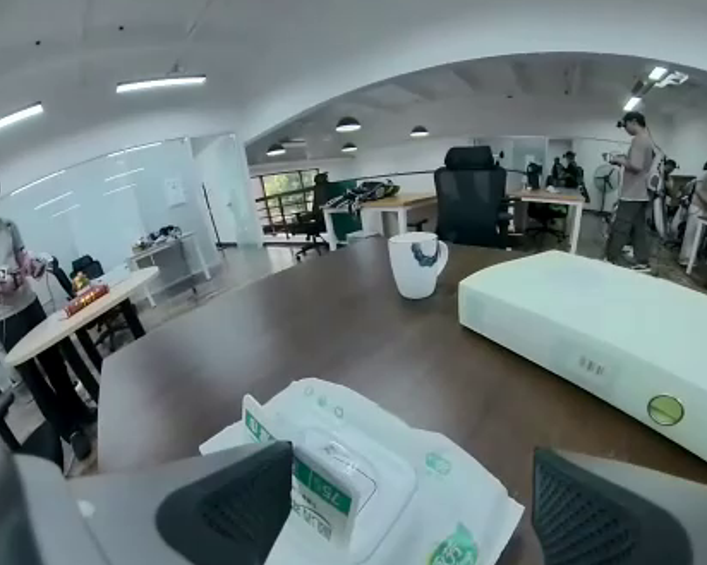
Of the surface at (x=546, y=114) and the surface at (x=390, y=287), the camera is farther from the surface at (x=546, y=114).
In the depth comparison of the surface at (x=582, y=277) and the surface at (x=575, y=435), the closer one is the surface at (x=575, y=435).
For the surface at (x=211, y=418) versus the surface at (x=395, y=490), closer to the camera is the surface at (x=395, y=490).
From the lens, the surface at (x=392, y=407) is about 21.3 centimeters away.
